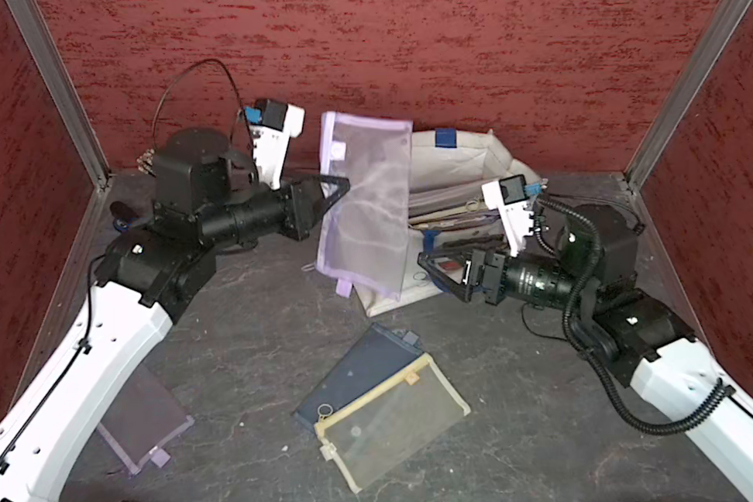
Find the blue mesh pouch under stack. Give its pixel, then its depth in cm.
(379, 352), 96.1 cm
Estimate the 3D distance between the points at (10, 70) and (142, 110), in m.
0.248
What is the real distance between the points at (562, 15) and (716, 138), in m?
0.364
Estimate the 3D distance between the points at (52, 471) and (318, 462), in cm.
49.8
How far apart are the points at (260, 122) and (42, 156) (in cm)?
66.6
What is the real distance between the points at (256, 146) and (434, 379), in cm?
52.8
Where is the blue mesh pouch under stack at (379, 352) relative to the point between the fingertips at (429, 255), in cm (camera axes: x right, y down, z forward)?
-4.6, 17.9, 25.3
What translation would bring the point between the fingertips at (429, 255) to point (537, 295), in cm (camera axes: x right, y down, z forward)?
10.8, 4.1, -8.1
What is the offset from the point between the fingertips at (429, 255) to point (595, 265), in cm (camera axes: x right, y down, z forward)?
13.8, 0.2, -15.9
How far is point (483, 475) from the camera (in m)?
0.841
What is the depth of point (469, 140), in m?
0.989
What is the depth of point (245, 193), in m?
0.563
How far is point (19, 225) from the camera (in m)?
0.979
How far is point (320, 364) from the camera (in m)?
0.949
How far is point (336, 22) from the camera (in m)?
0.978
